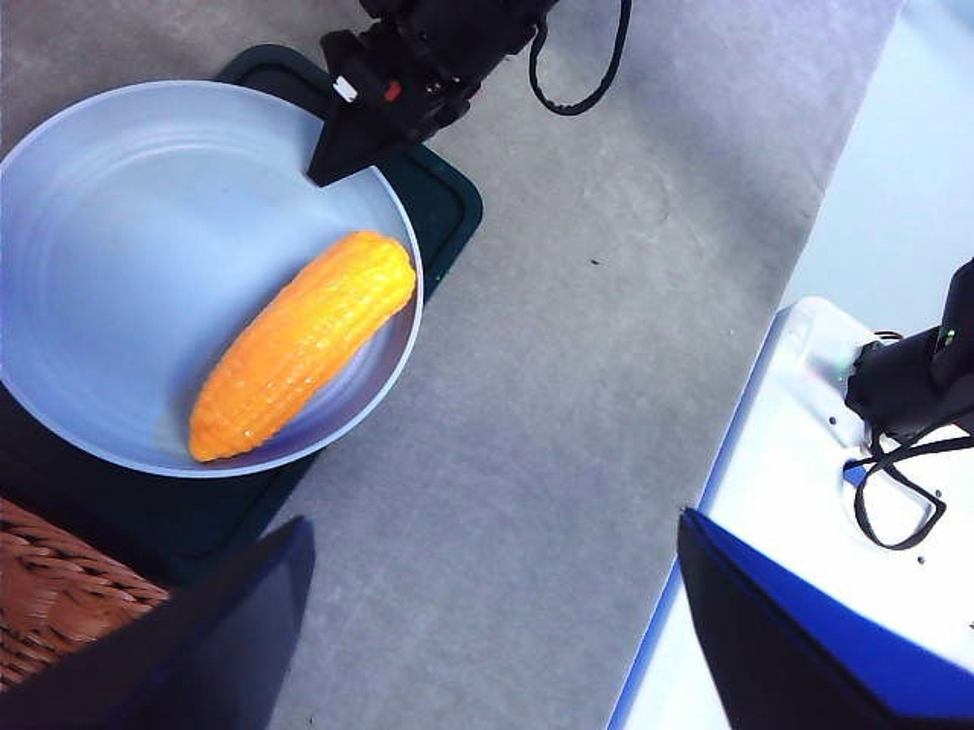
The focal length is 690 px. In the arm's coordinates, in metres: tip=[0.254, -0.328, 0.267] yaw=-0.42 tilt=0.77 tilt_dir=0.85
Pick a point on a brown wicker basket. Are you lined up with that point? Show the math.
Brown wicker basket: at (66, 593)
Where the gripper would land if lowered vertically: (368, 598)
Error right in the picture ≈ -0.120 m
Error up in the picture ≈ -0.001 m
Picture right, in the arm's axes = (cos(yaw), sin(yaw)) = (cos(-0.42), sin(-0.42)) = (0.913, -0.408)
Picture up, in the arm's axes = (-sin(yaw), cos(yaw)) = (0.408, 0.913)
Move = error right * picture right + error up * picture up = -0.120 * (0.913, -0.408) + (-0.001) * (0.408, 0.913) = (-0.110, 0.048) m
New position = tip + move = (0.254, -0.328) + (-0.110, 0.048) = (0.144, -0.280) m
Distance to move = sqrt((-0.110)^2 + 0.048^2) = 0.120 m
Lined up (within 0.02 m)? 0.120 >= 0.02, so no
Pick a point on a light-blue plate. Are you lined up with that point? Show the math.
Light-blue plate: at (160, 213)
Where the gripper would land if lowered vertically: (368, 598)
Error right in the picture ≈ -0.119 m
Error up in the picture ≈ 0.187 m
Picture right, in the arm's axes = (cos(yaw), sin(yaw)) = (cos(-0.42), sin(-0.42)) = (0.913, -0.408)
Picture up, in the arm's axes = (-sin(yaw), cos(yaw)) = (0.408, 0.913)
Move = error right * picture right + error up * picture up = -0.119 * (0.913, -0.408) + 0.187 * (0.408, 0.913) = (-0.032, 0.219) m
New position = tip + move = (0.254, -0.328) + (-0.032, 0.219) = (0.222, -0.109) m
Distance to move = sqrt((-0.032)^2 + 0.219^2) = 0.221 m
Lined up (within 0.02 m)? 0.221 >= 0.02, so no
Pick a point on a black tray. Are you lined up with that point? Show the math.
Black tray: at (163, 525)
Where the gripper would land if lowered vertically: (368, 598)
Error right in the picture ≈ -0.098 m
Error up in the picture ≈ 0.032 m
Picture right, in the arm's axes = (cos(yaw), sin(yaw)) = (cos(-0.42), sin(-0.42)) = (0.913, -0.408)
Picture up, in the arm's axes = (-sin(yaw), cos(yaw)) = (0.408, 0.913)
Move = error right * picture right + error up * picture up = -0.098 * (0.913, -0.408) + 0.032 * (0.408, 0.913) = (-0.076, 0.069) m
New position = tip + move = (0.254, -0.328) + (-0.076, 0.069) = (0.178, -0.259) m
Distance to move = sqrt((-0.076)^2 + 0.069^2) = 0.103 m
Lined up (within 0.02 m)? 0.103 >= 0.02, so no
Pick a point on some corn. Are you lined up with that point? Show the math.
Corn: at (299, 342)
Where the gripper would land if lowered vertically: (368, 598)
Error right in the picture ≈ -0.044 m
Error up in the picture ≈ 0.109 m
Picture right, in the arm's axes = (cos(yaw), sin(yaw)) = (cos(-0.42), sin(-0.42)) = (0.913, -0.408)
Picture up, in the arm's axes = (-sin(yaw), cos(yaw)) = (0.408, 0.913)
Move = error right * picture right + error up * picture up = -0.044 * (0.913, -0.408) + 0.109 * (0.408, 0.913) = (0.004, 0.117) m
New position = tip + move = (0.254, -0.328) + (0.004, 0.117) = (0.258, -0.211) m
Distance to move = sqrt(0.004^2 + 0.117^2) = 0.117 m
Lined up (within 0.02 m)? 0.117 >= 0.02, so no
